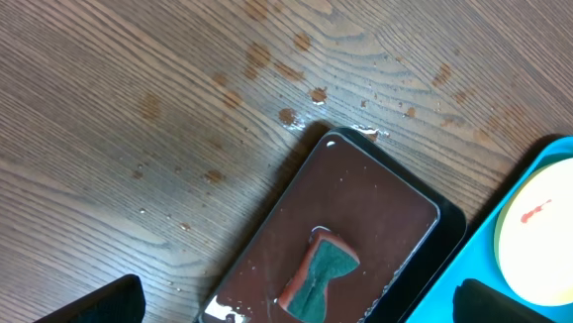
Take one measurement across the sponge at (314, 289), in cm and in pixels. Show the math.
Actual span ≈ 9.4 cm
Edges: (300, 319), (340, 238)
Span in pixels = √((340 - 300)² + (319 - 238)²) = 90 px
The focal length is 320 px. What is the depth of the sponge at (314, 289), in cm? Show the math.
Depth = focal length · actual span / span in pixels = 320 · 9.4 / 90 = 33.4 cm
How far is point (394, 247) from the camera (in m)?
0.37
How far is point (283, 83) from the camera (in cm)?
31.2
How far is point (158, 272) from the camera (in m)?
0.33
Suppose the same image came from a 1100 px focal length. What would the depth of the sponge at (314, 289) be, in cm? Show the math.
Depth = focal length · actual span / span in pixels = 1100 · 9.4 / 90 = 114.9 cm
